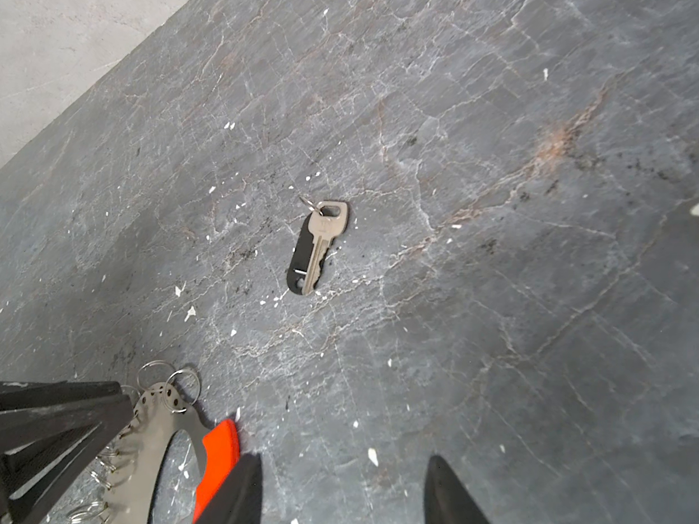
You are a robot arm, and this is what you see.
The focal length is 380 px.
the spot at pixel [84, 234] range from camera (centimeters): 37.6
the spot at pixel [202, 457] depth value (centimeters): 21.4
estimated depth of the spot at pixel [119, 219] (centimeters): 34.8
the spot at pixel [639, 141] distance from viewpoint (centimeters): 15.1
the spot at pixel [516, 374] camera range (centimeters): 14.8
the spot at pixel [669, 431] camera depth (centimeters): 12.3
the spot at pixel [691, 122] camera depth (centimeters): 14.4
